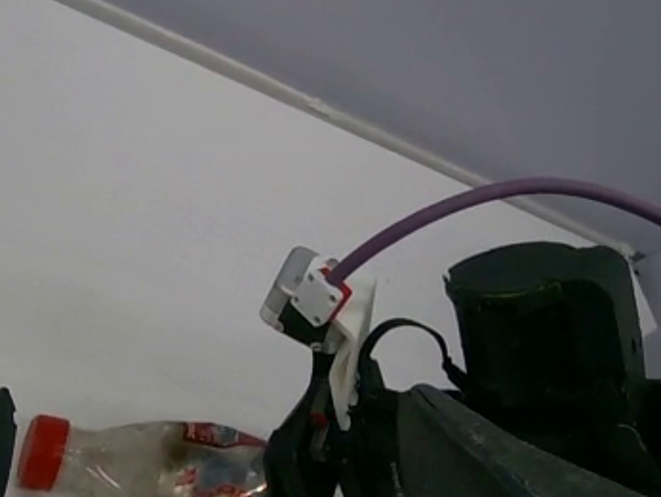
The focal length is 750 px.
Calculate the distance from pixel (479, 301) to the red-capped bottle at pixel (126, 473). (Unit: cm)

21.1 centimeters

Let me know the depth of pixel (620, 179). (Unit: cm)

98.0 centimeters

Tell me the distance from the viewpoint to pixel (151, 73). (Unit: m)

0.663 meters

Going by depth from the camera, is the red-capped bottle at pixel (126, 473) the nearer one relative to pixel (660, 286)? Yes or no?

yes

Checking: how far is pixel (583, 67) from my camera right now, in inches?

33.0 inches

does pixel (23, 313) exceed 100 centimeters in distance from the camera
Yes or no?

no

